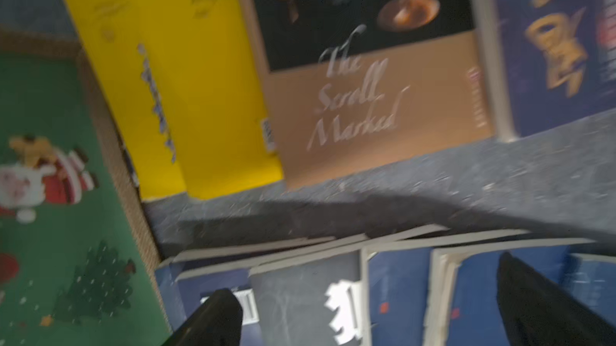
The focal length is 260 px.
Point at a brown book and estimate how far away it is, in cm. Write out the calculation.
Location: (366, 51)
Opposite edges: (262, 85), (474, 33)
Apparent size = sqrt((474 - 262)^2 + (85 - 33)^2) = 218 px
Physical size: about 14.7 cm
Distance = focal length * physical size / apparent size = 260 * 14.7 / 218 = 17.5 cm
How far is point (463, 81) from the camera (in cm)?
17.7
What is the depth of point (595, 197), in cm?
22.0
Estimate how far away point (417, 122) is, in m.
0.17
